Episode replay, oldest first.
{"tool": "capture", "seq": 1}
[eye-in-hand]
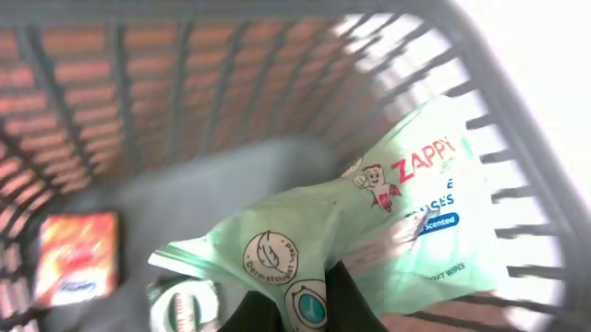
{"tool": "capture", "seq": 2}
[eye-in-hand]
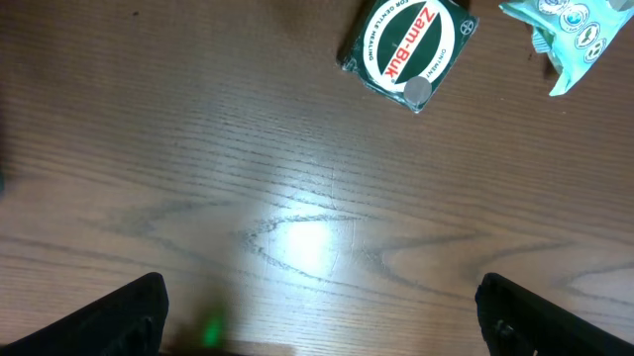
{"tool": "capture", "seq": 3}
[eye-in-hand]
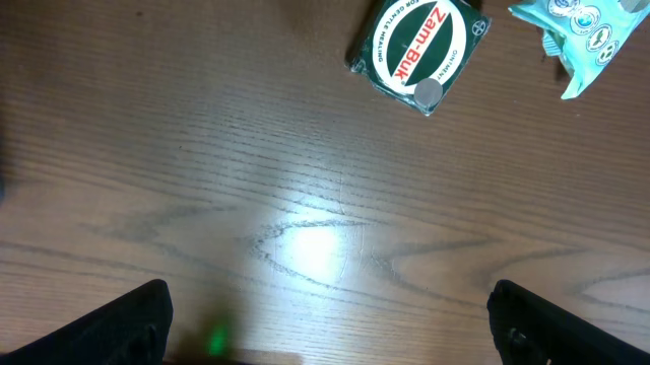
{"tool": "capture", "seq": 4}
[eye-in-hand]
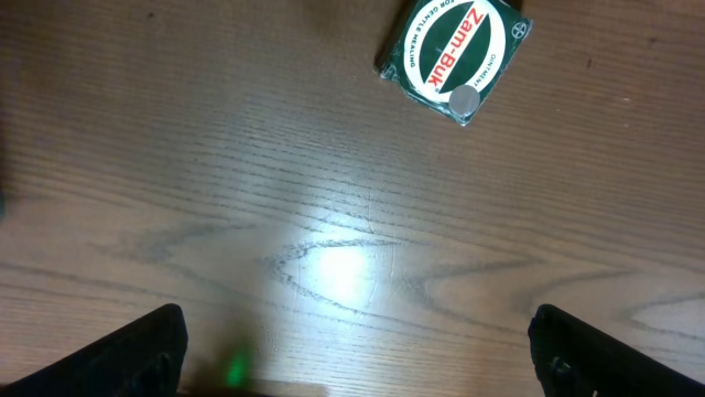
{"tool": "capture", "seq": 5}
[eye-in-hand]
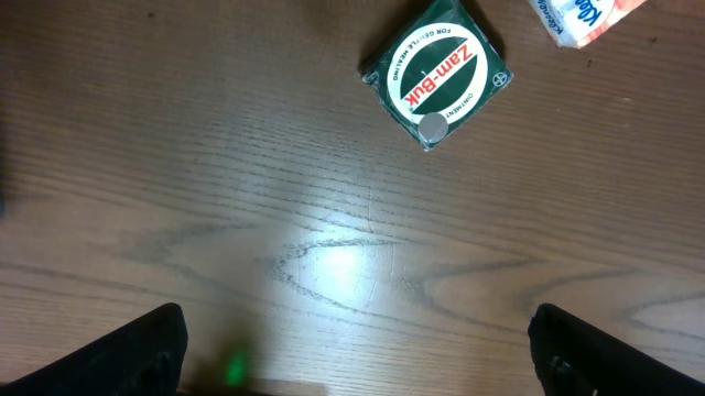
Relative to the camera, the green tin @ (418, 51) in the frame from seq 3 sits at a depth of 0.191 metres.
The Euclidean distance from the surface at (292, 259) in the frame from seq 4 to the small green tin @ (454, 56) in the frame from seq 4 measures 0.181 metres.
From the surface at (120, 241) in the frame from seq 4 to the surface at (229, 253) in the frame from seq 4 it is 0.080 metres.
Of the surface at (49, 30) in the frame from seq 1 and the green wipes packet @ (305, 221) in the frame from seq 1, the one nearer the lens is the green wipes packet @ (305, 221) in the frame from seq 1.
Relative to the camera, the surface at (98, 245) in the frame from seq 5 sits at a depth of 0.263 metres.
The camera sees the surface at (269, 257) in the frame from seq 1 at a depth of 0.071 metres.
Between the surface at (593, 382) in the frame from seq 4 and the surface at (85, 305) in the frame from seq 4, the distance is 0.350 metres.
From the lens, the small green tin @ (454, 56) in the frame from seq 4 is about 0.191 metres away.
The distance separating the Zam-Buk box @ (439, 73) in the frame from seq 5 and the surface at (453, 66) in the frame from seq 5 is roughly 0.008 metres.
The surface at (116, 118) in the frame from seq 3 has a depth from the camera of 0.229 metres.
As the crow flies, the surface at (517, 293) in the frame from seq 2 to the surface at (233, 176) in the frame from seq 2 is 0.212 metres.
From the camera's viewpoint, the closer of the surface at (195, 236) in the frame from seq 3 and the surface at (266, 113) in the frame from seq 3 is the surface at (266, 113) in the frame from seq 3.
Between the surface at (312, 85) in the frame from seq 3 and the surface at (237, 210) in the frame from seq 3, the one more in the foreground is the surface at (312, 85) in the frame from seq 3.
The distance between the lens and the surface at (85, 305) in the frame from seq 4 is 0.290 metres.
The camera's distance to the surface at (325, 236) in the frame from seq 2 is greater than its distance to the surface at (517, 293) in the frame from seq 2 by 0.202 metres.
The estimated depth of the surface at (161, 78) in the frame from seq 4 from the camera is 0.216 metres.
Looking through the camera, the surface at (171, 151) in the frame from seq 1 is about 0.313 metres away.
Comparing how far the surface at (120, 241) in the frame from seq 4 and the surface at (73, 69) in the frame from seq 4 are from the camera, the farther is the surface at (120, 241) in the frame from seq 4.
